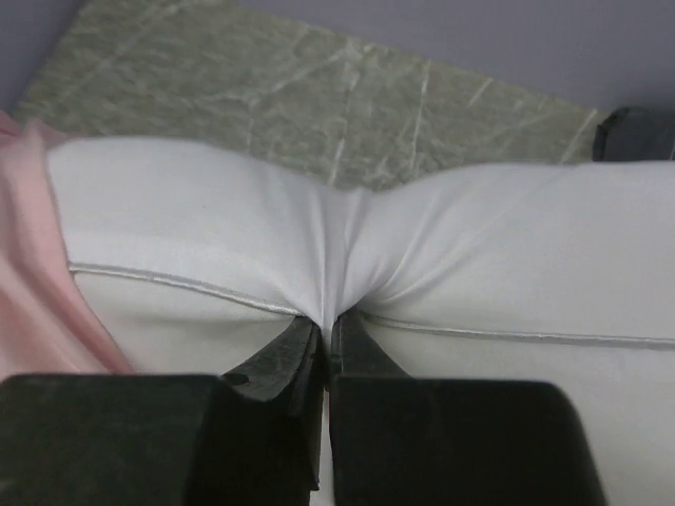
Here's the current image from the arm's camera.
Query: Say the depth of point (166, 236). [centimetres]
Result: 15.6 cm.
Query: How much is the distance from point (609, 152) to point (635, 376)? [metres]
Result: 0.449 m.
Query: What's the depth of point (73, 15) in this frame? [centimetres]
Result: 63.1 cm.
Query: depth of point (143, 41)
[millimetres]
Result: 614 mm.
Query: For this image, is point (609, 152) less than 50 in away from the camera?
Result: Yes.
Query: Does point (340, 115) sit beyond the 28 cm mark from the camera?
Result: Yes.
